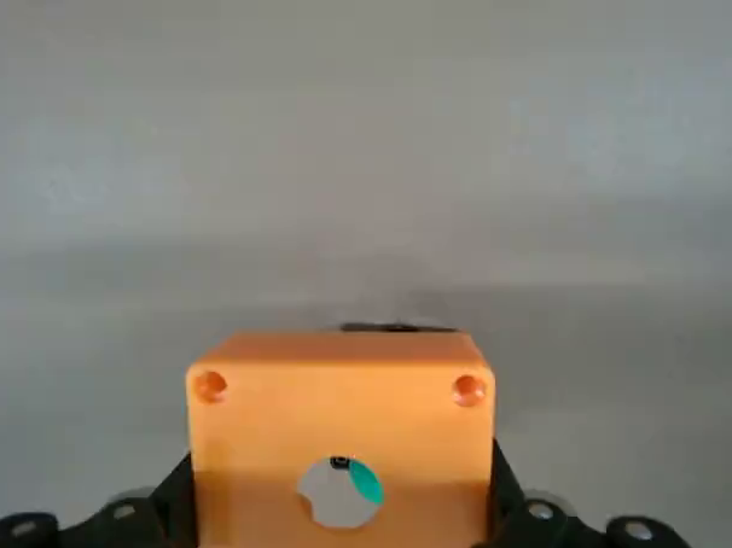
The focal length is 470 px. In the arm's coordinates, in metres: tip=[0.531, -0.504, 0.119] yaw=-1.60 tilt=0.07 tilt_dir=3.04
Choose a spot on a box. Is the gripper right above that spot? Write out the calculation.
Box: at (337, 417)
Spot straight below the gripper: (351, 448)
Offset right in the picture ≈ -0.001 m
Offset up in the picture ≈ 0.028 m
Picture right, in the arm's axes = (cos(yaw), sin(yaw)) = (cos(-1.60), sin(-1.60)) = (-0.029, -1.000)
Picture up, in the arm's axes = (-sin(yaw), cos(yaw)) = (1.000, -0.029)
Move = offset right · picture right + offset up · picture up = -0.001 · (-0.029, -1.000) + 0.028 · (1.000, -0.029) = (0.028, 0.000) m
Goal = tip + move = (0.531, -0.504) + (0.028, 0.000) = (0.559, -0.504) m
Distance to move = √(0.028² + 0.000²) = 0.028 m
Lined up (within 0.02 m)? 0.028 ≥ 0.02, so no
